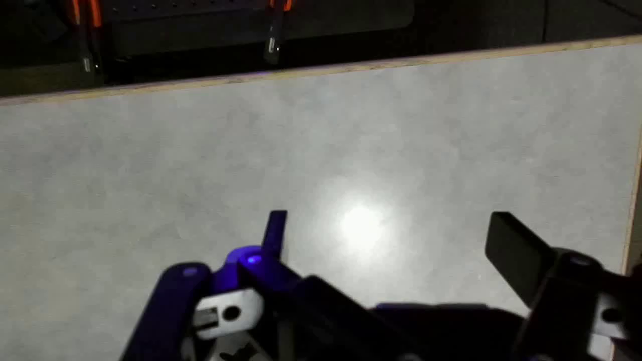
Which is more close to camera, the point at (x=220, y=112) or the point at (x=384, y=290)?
the point at (x=220, y=112)

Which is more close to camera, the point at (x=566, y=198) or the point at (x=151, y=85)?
the point at (x=151, y=85)

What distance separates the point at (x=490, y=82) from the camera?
about 52.1 cm

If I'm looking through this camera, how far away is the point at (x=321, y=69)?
about 50.5 cm

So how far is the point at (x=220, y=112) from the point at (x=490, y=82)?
about 38.1 cm

